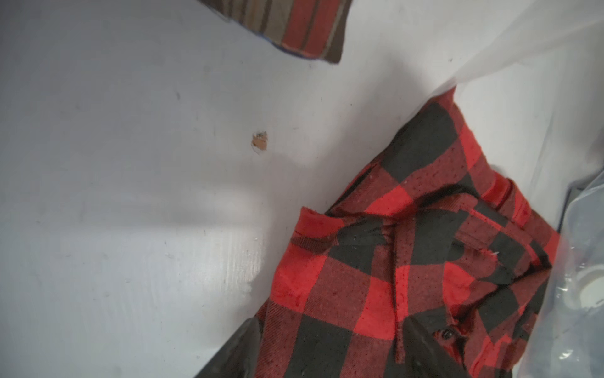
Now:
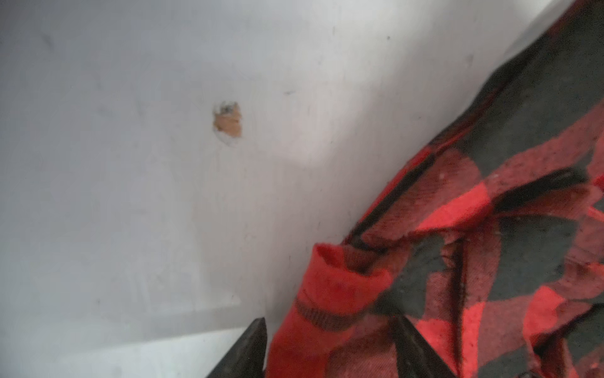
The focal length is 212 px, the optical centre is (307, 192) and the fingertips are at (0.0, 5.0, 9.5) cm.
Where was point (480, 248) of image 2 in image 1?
[404, 228]
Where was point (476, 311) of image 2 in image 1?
[404, 271]
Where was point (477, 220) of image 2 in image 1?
[405, 213]
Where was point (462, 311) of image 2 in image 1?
[395, 270]
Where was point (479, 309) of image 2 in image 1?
[406, 270]
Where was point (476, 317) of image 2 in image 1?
[405, 276]
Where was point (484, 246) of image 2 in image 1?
[406, 226]
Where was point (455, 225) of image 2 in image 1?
[391, 215]
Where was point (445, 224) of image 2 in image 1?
[384, 213]
